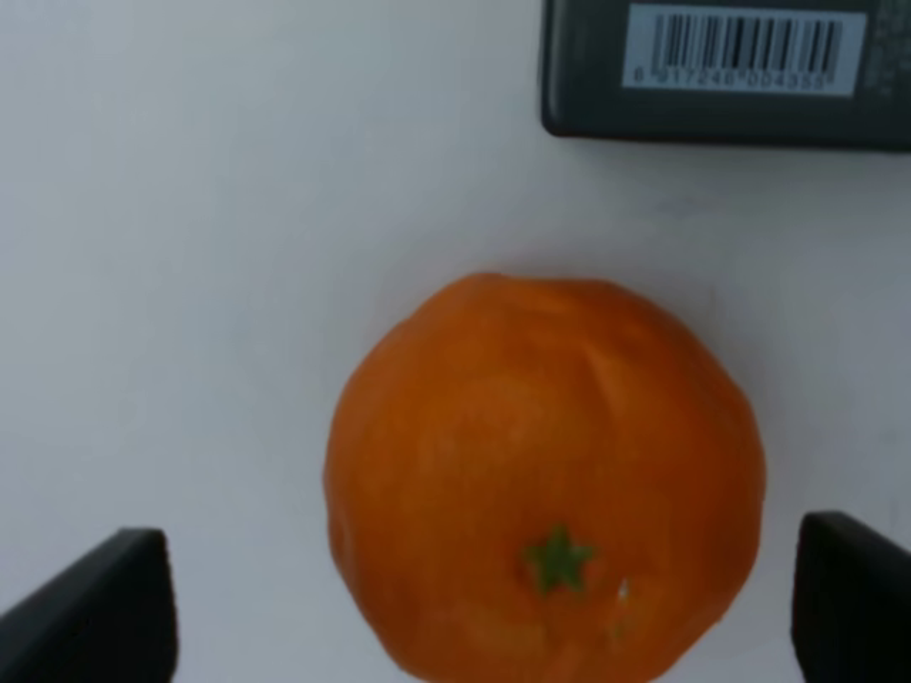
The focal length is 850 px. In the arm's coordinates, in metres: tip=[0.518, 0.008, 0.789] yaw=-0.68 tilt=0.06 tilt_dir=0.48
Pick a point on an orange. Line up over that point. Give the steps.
Orange: pixel (541, 471)
Where the gripper would land: (484, 527)
Offset right in the picture: about 0.009 m
Offset up in the picture: about 0.008 m
Picture right, in the arm's axes = (cos(yaw), sin(yaw)) = (cos(-0.68), sin(-0.68)) = (0.778, -0.629)
Picture up, in the arm's axes = (-sin(yaw), cos(yaw)) = (0.629, 0.778)
Move = offset right * picture right + offset up * picture up = 0.009 * (0.778, -0.629) + 0.008 * (0.629, 0.778) = (0.012, 0.001) m
New position = tip + move = (0.518, 0.008) + (0.012, 0.001) = (0.530, 0.009) m
Distance to move = sqrt(0.012^2 + 0.001^2) = 0.012 m
Already lined up (within 0.02 m)? 0.012 < 0.02, so yes
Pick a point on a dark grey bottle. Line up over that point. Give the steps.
Dark grey bottle: pixel (712, 73)
Where the gripper would land: (484, 527)
Offset right in the picture: about 0.039 m
Offset up in the picture: about 0.063 m
Picture right, in the arm's axes = (cos(yaw), sin(yaw)) = (cos(-0.68), sin(-0.68)) = (0.778, -0.629)
Picture up, in the arm's axes = (-sin(yaw), cos(yaw)) = (0.629, 0.778)
Move = offset right * picture right + offset up * picture up = 0.039 * (0.778, -0.629) + 0.063 * (0.629, 0.778) = (0.070, 0.024) m
New position = tip + move = (0.518, 0.008) + (0.070, 0.024) = (0.588, 0.032) m
Distance to move = sqrt(0.070^2 + 0.024^2) = 0.074 m
Already lined up (within 0.02 m)? 0.074 >= 0.02, so no
